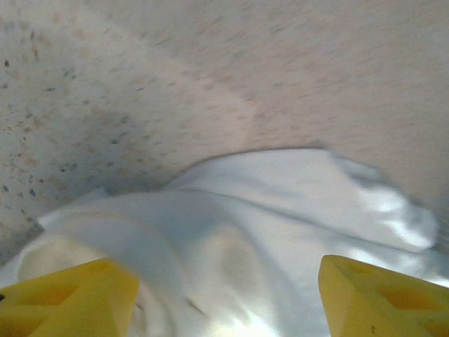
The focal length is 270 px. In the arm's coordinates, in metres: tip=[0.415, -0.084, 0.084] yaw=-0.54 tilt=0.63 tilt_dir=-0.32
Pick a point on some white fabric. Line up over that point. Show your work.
White fabric: pixel (226, 246)
Where the gripper would land: (163, 205)
Error right in the image ≈ 0.038 m
Error up in the image ≈ -0.040 m
Image right, in the arm's axes = (cos(yaw), sin(yaw)) = (cos(-0.54), sin(-0.54)) = (0.858, -0.514)
Image up, in the arm's axes = (-sin(yaw), cos(yaw)) = (0.514, 0.858)
Move = error right * image right + error up * image up = 0.038 * (0.858, -0.514) + (-0.040) * (0.514, 0.858) = (0.012, -0.054) m
New position = tip + move = (0.415, -0.084) + (0.012, -0.054) = (0.427, -0.138) m
Distance to move = sqrt(0.012^2 + (-0.054)^2) = 0.055 m
Lined up before the move (within 0.02 m)? 0.055 >= 0.02, so no
